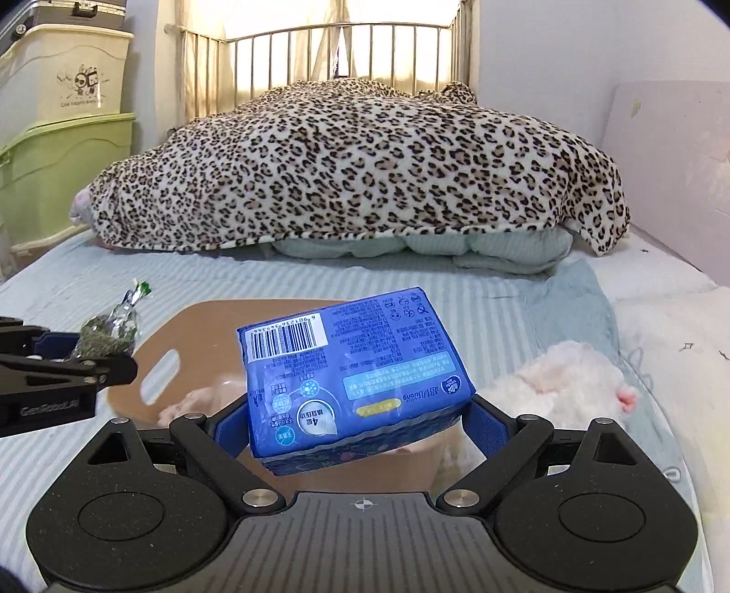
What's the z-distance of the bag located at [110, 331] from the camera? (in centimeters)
17.2
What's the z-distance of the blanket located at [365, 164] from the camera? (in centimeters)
60.7
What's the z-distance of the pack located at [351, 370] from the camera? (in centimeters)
12.2
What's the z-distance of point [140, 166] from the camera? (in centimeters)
74.4
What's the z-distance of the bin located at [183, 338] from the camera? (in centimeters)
35.5
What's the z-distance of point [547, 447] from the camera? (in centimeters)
7.9
